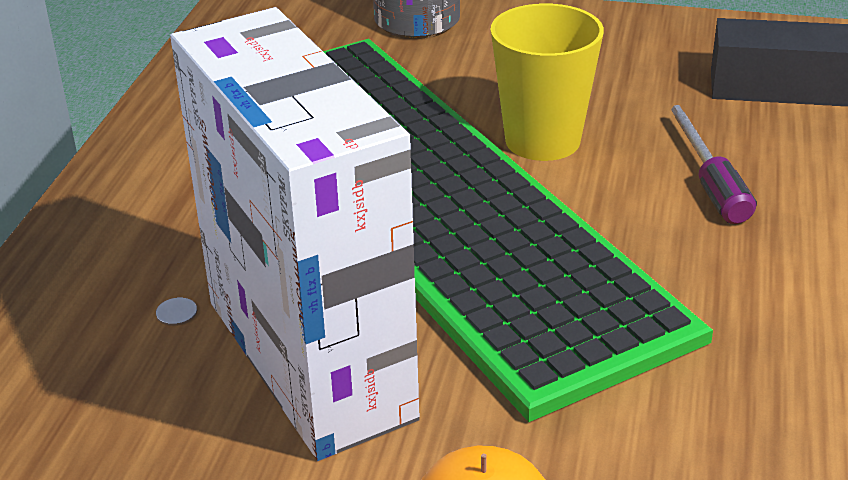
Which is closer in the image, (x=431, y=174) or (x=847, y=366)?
(x=847, y=366)

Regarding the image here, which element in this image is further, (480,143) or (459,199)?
(480,143)

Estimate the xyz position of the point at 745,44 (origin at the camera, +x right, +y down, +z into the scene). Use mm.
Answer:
(242, -147, 986)

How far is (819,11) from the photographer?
9.142ft

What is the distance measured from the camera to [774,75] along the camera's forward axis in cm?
99.2

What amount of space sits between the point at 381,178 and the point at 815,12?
2.363m

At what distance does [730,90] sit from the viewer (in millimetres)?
1005

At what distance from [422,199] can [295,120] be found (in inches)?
10.10

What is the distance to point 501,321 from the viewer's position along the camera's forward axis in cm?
77.5

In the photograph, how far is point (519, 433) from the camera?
724 mm

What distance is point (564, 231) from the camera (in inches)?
33.44

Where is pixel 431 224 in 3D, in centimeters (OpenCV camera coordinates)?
(0.5, -1.0, 85.6)

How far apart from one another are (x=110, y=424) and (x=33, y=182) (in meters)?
0.642

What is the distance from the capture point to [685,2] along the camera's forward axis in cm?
283.5

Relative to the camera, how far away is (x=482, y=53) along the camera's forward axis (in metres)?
1.080

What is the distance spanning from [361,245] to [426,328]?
0.166 metres

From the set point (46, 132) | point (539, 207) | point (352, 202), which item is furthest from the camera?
point (46, 132)

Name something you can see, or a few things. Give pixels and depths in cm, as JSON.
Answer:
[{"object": "cup", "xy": [545, 80], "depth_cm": 89.7}, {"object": "screwdriver", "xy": [719, 178], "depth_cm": 88.0}]
